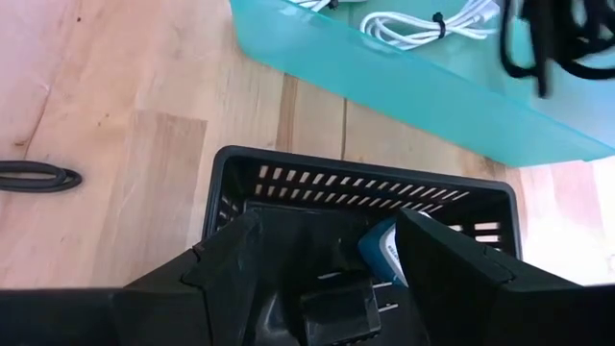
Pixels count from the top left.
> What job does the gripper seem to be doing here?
Sorting cables and chargers into bins
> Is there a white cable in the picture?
Yes, there is a white cable bundled up with a black tie.
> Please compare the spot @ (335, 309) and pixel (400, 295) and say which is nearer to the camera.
The spot @ (335, 309)
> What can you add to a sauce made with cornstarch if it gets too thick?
A little water or stock
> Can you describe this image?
A black gripper reaches over a black slotted bin holding a black plug adapter and a blue and white item, with a teal bin of cables beside it on a wooden table.
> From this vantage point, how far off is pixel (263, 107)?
20.3 cm
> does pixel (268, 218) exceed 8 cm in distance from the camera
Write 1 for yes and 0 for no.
1
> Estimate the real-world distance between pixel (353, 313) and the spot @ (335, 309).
0.9 cm
